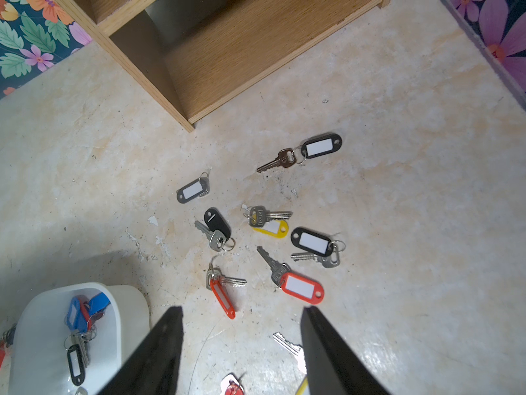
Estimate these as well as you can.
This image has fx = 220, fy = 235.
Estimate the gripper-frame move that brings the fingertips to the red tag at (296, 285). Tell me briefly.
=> Move 6.9 cm right, 11.3 cm down and 11.9 cm forward.
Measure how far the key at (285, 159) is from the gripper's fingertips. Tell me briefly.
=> Around 22.6 cm, I'd say.
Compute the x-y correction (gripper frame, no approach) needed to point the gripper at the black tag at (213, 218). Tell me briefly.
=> It's 3.1 cm left and 7.6 cm down.
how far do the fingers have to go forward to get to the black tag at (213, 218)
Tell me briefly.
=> Approx. 19.2 cm.
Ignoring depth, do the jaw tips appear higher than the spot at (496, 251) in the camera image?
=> No.
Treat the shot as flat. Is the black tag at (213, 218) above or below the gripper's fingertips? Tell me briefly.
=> In the shot, the black tag at (213, 218) is above the gripper's fingertips.
